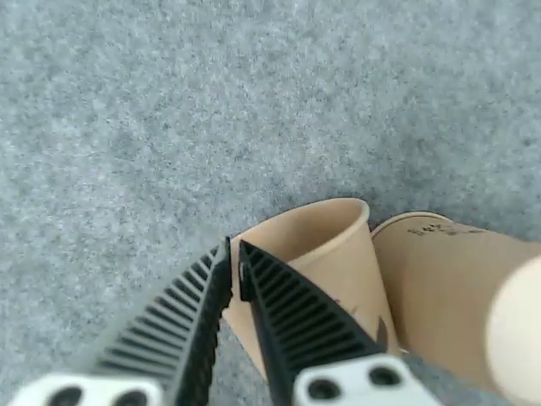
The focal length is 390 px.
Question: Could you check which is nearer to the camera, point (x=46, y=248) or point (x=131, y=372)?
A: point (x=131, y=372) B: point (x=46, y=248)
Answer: A

